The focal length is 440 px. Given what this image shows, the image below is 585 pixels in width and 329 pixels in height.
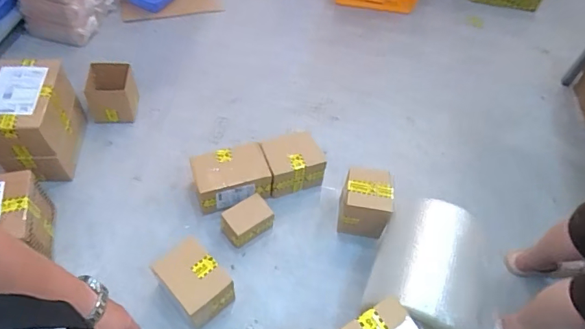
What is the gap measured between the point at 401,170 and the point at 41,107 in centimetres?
128.8

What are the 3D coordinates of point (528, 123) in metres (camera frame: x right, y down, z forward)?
(1.030, -0.179, 1.915)

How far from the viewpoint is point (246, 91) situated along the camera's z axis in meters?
1.90

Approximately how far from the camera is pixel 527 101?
1973mm

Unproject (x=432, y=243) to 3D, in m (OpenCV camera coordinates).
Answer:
(0.405, 0.227, 1.268)

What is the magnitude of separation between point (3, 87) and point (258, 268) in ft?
3.25

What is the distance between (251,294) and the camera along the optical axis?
139.5 cm

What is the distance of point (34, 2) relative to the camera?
180.6cm

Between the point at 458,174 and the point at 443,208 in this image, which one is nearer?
the point at 443,208

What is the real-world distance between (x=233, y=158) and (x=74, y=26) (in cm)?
97.8

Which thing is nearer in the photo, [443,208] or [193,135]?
[443,208]

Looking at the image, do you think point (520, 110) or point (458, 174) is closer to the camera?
point (458, 174)

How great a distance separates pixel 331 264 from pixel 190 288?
0.46 m

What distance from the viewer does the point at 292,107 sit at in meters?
1.87

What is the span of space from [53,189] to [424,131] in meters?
1.46

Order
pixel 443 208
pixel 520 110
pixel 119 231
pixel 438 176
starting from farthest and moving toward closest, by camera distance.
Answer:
1. pixel 520 110
2. pixel 438 176
3. pixel 119 231
4. pixel 443 208

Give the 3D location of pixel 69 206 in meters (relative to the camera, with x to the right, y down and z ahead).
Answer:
(-0.754, 0.141, 1.482)

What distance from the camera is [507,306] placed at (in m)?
1.38

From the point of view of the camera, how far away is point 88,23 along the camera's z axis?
6.199 ft

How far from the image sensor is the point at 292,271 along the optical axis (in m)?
1.43

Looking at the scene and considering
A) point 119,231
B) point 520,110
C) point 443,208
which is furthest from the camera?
point 520,110

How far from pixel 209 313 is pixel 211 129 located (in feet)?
2.49

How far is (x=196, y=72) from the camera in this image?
1.97 metres
